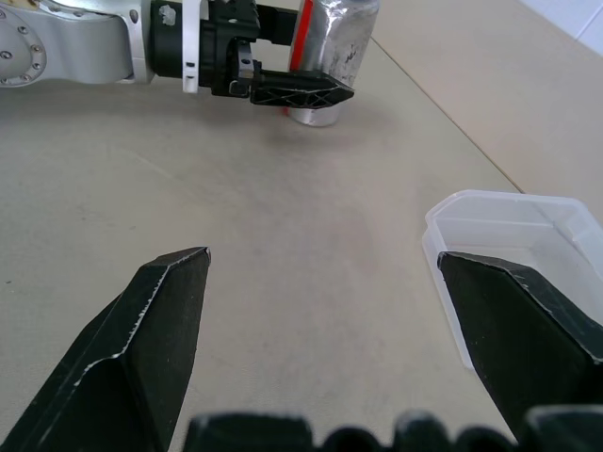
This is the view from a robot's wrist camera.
closer one? the jar at pixel (335, 47) / point (363, 133)
=> The jar at pixel (335, 47) is the nearer one.
closer one? point (269, 73) / point (187, 379)
=> Point (187, 379) is the nearer one.
closer one? point (123, 59) / point (442, 132)
=> Point (123, 59) is the nearer one.
closer one? point (152, 432) / point (374, 183)
=> Point (152, 432) is the nearer one.
